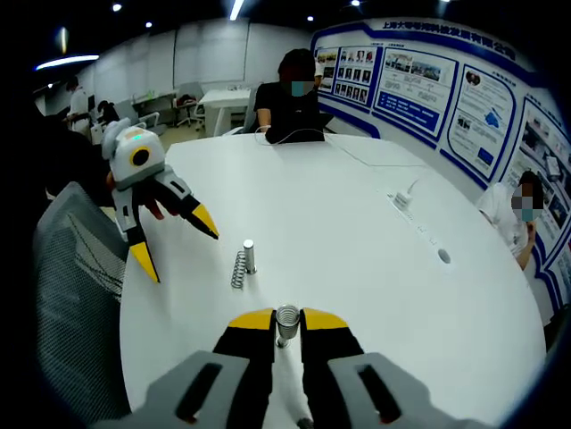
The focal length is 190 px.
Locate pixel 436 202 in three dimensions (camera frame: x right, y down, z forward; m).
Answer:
(0.479, -0.061, 0.471)

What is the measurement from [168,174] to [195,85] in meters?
4.108

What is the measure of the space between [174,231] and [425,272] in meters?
0.454

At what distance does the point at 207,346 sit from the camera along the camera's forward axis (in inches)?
6.48

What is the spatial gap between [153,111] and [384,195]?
4652 millimetres

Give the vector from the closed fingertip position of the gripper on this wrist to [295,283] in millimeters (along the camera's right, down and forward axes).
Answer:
(5, 22, 117)

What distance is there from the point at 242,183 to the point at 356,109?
9.869 feet

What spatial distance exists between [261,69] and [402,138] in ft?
10.769

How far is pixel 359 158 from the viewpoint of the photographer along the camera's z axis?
1.959ft

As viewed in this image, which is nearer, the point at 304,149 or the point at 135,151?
the point at 135,151

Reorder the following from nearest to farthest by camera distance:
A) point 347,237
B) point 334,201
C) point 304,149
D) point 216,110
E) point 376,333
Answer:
1. point 376,333
2. point 347,237
3. point 334,201
4. point 304,149
5. point 216,110

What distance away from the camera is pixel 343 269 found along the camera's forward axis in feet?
0.873

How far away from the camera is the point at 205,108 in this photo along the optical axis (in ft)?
7.020

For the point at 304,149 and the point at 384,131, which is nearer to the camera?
the point at 304,149

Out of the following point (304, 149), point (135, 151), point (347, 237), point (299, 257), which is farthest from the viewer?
point (304, 149)

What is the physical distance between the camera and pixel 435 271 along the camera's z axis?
0.273m

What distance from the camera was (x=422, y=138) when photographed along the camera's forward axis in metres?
1.644

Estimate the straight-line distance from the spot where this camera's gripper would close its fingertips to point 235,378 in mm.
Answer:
85

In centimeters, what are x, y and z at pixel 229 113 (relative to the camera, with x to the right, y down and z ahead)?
(-81.8, -149.7, 221.0)

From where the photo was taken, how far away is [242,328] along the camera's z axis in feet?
0.249

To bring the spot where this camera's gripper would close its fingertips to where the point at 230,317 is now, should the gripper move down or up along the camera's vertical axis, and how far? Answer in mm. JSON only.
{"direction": "down", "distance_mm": 53}

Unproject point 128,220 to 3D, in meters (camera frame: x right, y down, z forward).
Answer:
(-0.186, -0.001, 0.159)

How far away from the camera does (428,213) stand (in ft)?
1.359

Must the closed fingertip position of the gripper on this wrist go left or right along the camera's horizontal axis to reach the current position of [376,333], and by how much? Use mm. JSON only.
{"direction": "right", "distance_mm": 109}

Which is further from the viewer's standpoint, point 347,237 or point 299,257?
point 347,237

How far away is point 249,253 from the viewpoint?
8.46 inches

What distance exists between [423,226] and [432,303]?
0.209 meters
